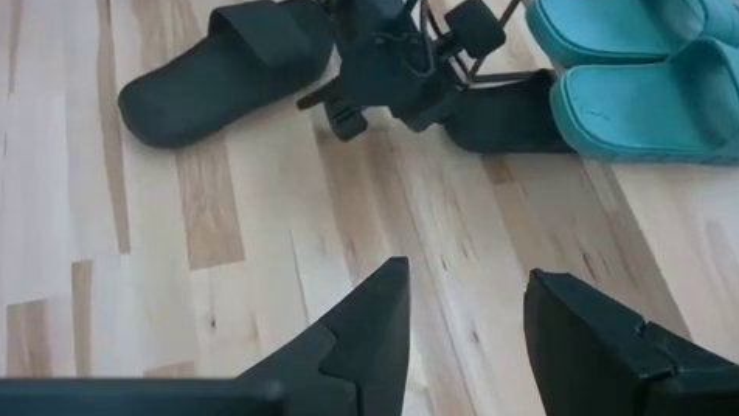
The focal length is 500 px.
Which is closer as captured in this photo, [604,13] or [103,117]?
[604,13]

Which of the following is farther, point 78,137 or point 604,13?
point 78,137

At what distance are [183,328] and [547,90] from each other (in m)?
0.459

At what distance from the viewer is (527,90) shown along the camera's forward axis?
58.1 centimetres

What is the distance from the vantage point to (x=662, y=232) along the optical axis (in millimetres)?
383

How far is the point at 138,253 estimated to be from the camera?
45.4cm

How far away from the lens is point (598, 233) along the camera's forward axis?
0.550m

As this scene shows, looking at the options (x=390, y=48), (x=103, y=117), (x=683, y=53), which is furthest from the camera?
(x=103, y=117)

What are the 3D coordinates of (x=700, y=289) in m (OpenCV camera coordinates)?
(0.256, 0.064, 0.368)

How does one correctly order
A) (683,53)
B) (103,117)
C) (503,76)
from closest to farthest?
(683,53) → (103,117) → (503,76)

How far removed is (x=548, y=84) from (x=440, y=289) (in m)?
0.285

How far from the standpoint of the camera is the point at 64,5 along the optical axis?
1.778ft

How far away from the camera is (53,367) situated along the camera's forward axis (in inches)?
16.10

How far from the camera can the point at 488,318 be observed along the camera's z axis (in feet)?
1.596

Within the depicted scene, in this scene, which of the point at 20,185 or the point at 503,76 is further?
the point at 503,76

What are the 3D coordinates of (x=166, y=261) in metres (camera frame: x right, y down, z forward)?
(-0.173, 0.046, 0.455)

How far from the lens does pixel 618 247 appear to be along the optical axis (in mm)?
548

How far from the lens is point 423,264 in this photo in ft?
1.630

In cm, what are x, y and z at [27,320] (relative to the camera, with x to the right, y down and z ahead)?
(-26.2, 8.6, 41.9)

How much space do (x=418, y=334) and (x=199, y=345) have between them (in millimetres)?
187

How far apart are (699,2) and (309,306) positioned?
1.452 ft

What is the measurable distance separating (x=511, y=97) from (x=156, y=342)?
0.436m

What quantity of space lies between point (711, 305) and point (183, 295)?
425 millimetres
